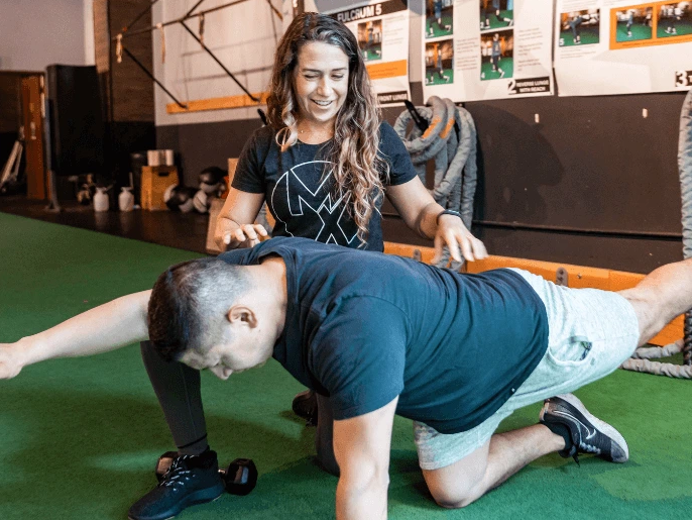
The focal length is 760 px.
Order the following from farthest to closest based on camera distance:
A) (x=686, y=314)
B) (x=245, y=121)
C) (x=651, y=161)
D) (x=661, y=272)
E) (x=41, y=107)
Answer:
1. (x=41, y=107)
2. (x=245, y=121)
3. (x=651, y=161)
4. (x=686, y=314)
5. (x=661, y=272)

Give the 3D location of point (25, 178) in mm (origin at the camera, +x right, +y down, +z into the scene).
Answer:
(-5066, -1292, 11956)

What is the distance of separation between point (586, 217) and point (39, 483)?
3.05 metres

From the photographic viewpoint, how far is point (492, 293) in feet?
4.90

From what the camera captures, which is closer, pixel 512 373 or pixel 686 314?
pixel 512 373

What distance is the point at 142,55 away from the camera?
9210 millimetres

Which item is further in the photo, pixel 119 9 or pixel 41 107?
pixel 41 107

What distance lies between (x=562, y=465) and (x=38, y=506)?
4.30 feet

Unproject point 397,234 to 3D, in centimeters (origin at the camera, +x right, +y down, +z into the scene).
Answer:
(35, -17, 520)

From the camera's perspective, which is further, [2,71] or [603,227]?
[2,71]

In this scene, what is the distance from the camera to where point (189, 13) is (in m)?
7.74

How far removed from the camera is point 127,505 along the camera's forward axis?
1825mm

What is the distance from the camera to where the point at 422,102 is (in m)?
5.00

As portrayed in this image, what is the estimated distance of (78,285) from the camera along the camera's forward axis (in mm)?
4452

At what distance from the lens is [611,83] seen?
386 centimetres

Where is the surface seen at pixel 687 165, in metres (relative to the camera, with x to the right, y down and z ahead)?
(1.27, -0.35, 2.86)

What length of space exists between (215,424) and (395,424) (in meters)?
0.55

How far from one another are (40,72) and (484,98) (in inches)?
334

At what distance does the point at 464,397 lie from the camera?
4.88ft

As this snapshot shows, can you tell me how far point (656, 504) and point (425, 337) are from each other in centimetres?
84

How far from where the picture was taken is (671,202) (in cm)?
369

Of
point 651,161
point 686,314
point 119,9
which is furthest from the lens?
point 119,9

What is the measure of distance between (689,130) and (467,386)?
187 centimetres
